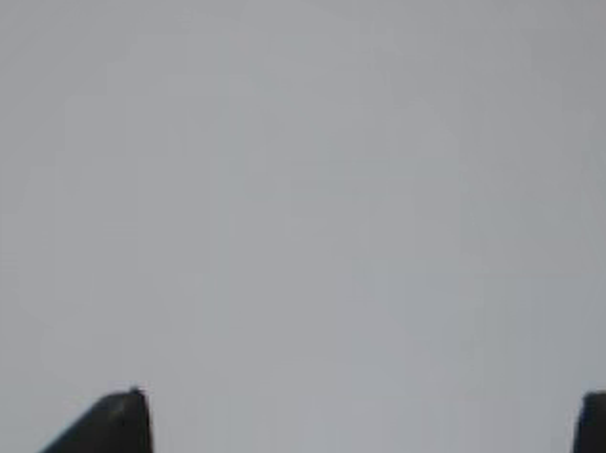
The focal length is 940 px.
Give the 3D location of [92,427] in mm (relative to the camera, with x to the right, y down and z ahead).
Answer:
(-23, 22, 107)

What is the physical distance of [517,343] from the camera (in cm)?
35.6

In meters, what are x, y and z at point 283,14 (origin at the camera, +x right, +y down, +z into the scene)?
(-0.010, -0.108, 0.476)

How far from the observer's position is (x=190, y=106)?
0.447 m

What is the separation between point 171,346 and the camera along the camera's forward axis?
0.374 metres

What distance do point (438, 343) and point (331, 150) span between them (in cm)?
10.8

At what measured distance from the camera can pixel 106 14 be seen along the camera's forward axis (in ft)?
1.616

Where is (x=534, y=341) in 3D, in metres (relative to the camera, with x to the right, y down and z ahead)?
(0.088, 0.044, 0.355)

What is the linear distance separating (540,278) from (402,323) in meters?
0.058

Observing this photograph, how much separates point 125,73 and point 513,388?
0.244m

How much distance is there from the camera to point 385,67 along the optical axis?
0.446m

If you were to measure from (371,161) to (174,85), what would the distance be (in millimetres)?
109

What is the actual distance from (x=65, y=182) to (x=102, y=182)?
1.7 cm

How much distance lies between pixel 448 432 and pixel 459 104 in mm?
159

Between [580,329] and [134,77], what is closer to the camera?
[580,329]

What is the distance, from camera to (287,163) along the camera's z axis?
0.420 m

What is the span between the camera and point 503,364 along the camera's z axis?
352mm

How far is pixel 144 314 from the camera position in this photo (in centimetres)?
38.4

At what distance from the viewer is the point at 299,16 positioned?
474mm

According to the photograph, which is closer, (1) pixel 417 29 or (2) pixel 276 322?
(2) pixel 276 322

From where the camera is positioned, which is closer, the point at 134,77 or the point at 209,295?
the point at 209,295
